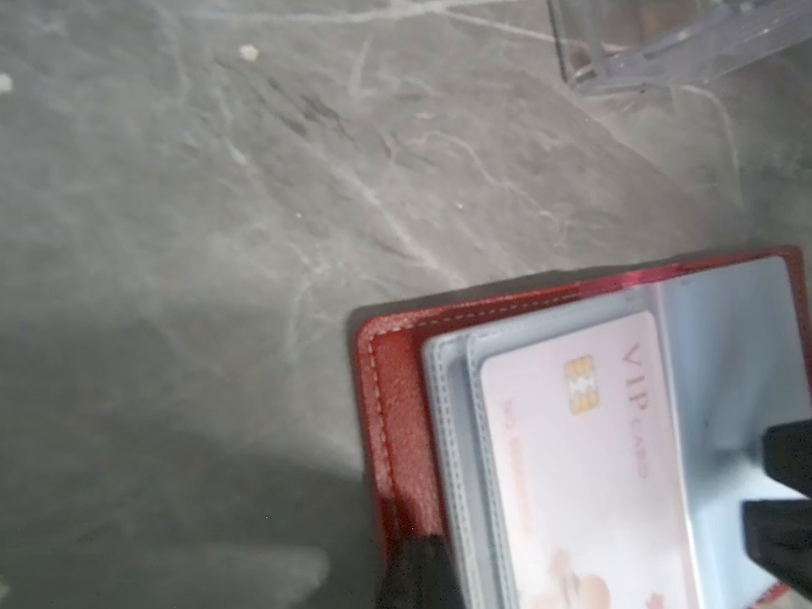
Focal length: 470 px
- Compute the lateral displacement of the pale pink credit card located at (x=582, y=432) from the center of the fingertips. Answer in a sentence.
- Relative to the jaws, the side-to-side position of the pale pink credit card located at (x=582, y=432) is 3.8 centimeters to the right.
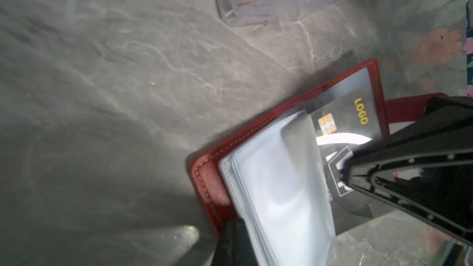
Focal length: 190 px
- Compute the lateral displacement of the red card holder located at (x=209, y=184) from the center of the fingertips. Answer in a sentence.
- Relative to the jaws, the side-to-side position of the red card holder located at (x=209, y=184) is 1.2 centimeters to the left.
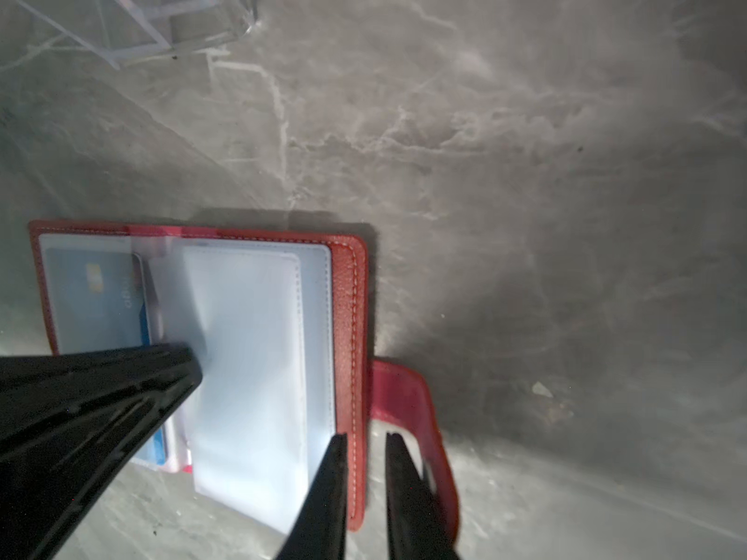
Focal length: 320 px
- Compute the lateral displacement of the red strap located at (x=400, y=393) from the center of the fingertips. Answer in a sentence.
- Relative to the jaws, the side-to-side position of the red strap located at (x=400, y=393) is 1.4 centimeters to the right.
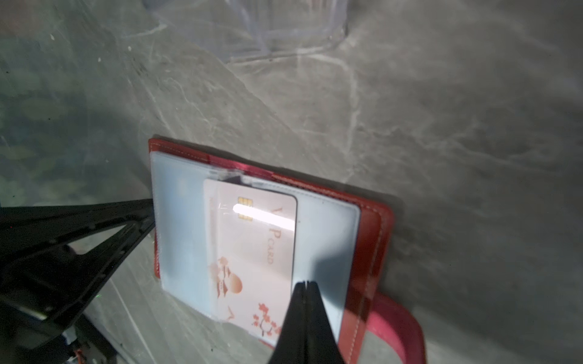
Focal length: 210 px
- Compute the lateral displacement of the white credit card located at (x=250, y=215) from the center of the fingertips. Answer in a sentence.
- Relative to the jaws, the side-to-side position of the white credit card located at (x=250, y=215) is 2.7 centimeters to the left.
